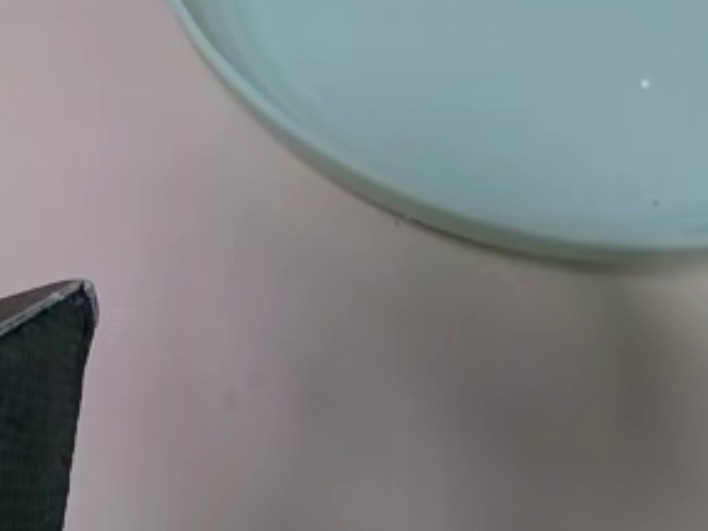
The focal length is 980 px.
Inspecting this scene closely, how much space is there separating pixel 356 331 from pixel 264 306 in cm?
1.8

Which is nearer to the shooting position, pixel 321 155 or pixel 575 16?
pixel 321 155

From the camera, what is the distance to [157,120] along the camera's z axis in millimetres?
214

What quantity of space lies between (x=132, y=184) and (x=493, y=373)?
83 mm

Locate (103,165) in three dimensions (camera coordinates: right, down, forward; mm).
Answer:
(-53, -21, 206)

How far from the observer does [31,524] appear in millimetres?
81

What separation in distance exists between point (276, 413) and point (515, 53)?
0.365 feet

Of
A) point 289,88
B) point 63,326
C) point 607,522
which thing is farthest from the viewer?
point 289,88

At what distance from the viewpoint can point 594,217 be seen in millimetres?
209

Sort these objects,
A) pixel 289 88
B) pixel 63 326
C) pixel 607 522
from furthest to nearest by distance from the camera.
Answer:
pixel 289 88 → pixel 607 522 → pixel 63 326

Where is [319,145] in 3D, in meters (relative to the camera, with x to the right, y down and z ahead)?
(-0.007, -0.024, 0.194)

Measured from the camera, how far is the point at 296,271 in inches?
7.71

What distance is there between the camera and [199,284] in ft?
0.627

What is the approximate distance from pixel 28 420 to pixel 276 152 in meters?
0.137

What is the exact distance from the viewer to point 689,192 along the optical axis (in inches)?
8.51

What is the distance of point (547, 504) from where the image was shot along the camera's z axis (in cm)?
17.2

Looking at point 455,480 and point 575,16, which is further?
point 575,16

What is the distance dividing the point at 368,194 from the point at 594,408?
0.202ft

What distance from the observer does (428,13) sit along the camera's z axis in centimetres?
23.9

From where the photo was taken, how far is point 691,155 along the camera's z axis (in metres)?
0.223

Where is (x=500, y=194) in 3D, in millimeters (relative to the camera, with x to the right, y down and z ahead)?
(31, -15, 209)

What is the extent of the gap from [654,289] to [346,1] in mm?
100
